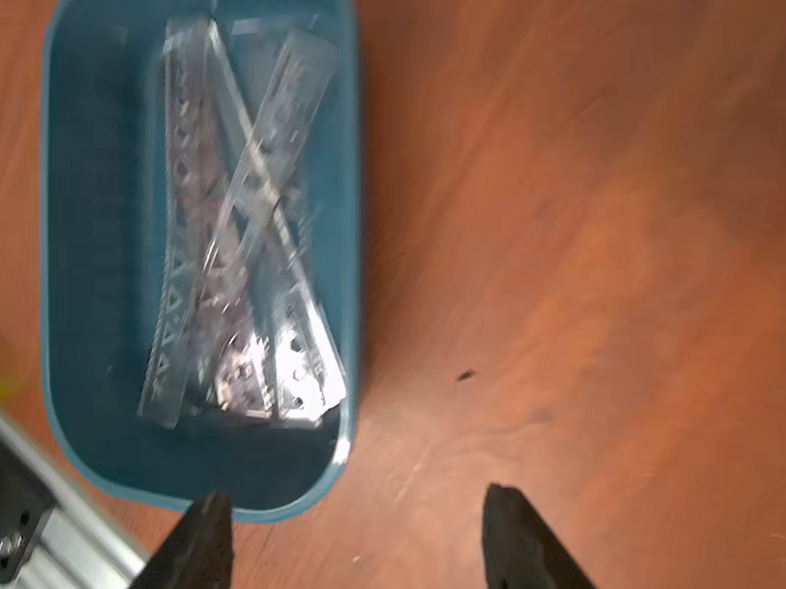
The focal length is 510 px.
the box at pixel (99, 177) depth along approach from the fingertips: 20.5 centimeters
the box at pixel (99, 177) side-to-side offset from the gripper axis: left by 15.2 centimeters
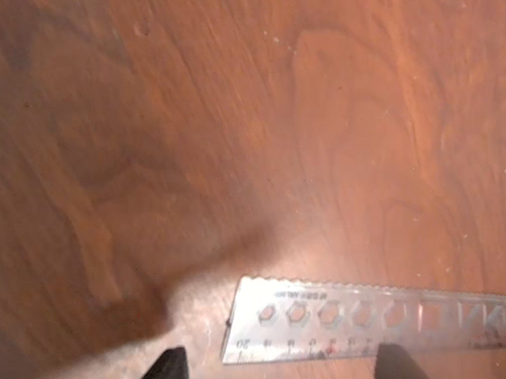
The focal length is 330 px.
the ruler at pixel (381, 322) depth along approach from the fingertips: 4.1 centimeters
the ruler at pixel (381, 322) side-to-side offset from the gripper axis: right by 4.3 centimeters
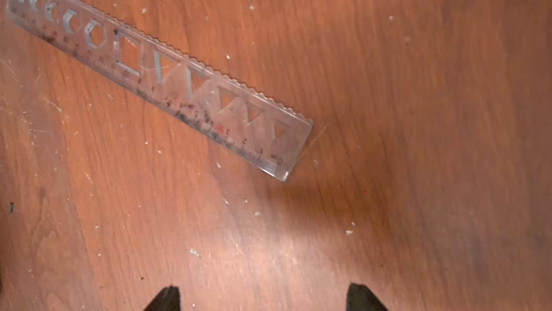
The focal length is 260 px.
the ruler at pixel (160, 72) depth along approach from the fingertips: 7.9 centimeters
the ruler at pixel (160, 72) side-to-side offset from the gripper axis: left by 5.9 centimeters
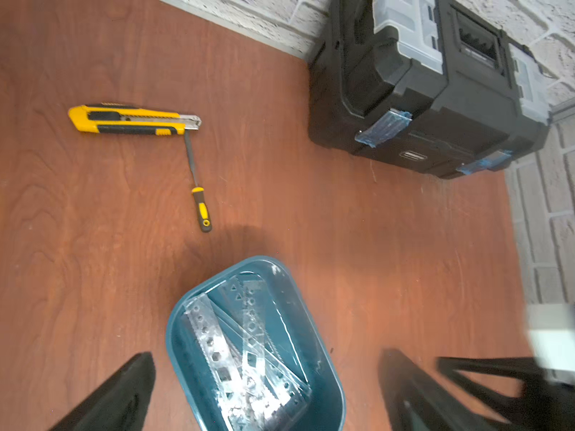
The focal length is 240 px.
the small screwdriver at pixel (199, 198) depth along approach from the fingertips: 26.2 centimeters
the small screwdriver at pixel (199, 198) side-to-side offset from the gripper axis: left by 9.9 centimeters
